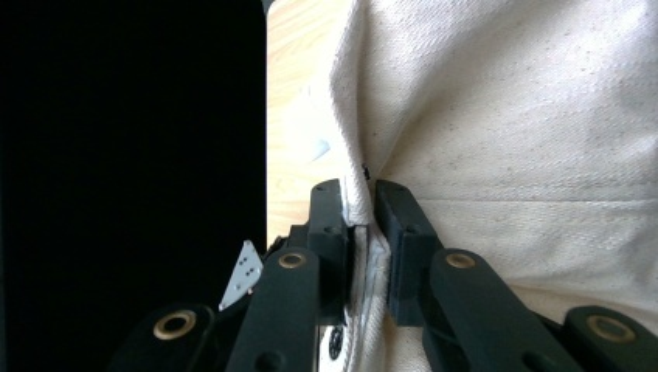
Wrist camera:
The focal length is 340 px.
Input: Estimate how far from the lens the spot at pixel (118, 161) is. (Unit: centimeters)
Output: 81.4
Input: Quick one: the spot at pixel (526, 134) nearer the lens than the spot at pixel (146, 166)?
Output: yes
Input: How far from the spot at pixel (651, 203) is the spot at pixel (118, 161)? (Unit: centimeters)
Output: 93.4
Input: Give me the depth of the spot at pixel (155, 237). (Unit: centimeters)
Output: 86.7
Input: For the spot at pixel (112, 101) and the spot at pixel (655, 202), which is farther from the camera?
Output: spot at pixel (112, 101)
